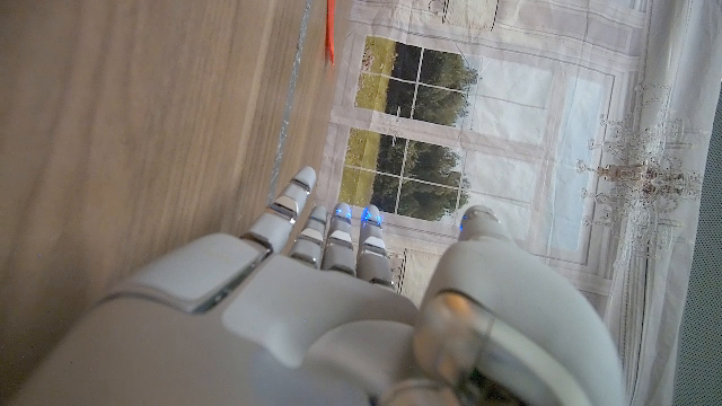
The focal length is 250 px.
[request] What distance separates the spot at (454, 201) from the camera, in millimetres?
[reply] 537 mm
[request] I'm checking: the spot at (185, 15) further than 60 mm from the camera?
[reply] Yep
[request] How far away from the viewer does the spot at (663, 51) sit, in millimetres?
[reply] 545 mm
